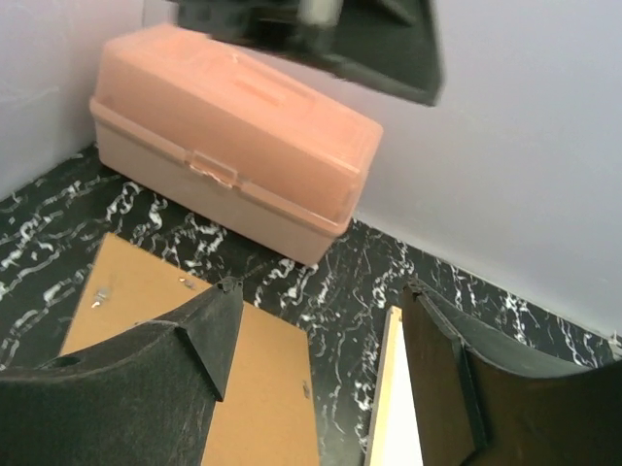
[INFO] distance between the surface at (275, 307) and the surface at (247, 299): 4.3 centimeters.
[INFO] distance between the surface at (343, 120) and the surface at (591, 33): 38.0 centimeters.
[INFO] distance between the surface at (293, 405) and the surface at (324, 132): 38.1 centimeters.
